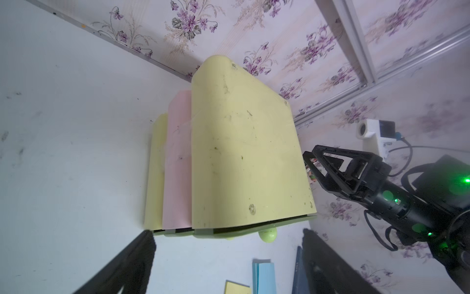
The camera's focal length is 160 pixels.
Holding the gripper still, which way must the light blue sticky note at pixel 266,278 be shifted, left or right as the camera sees it, to end up at the gripper? left
If a horizontal line sweeps down the photo from its top edge, which would it touch first, the light blue sticky note at pixel 266,278 or the pink note at pixel 177,189? the pink note
If a cord tied at the lens exactly reached the light blue sticky note at pixel 266,278, would it be too short for the pink note at pixel 177,189? no
Name the side of the light blue sticky note at pixel 266,278 where the pink note at pixel 177,189 isn't, right or left. right
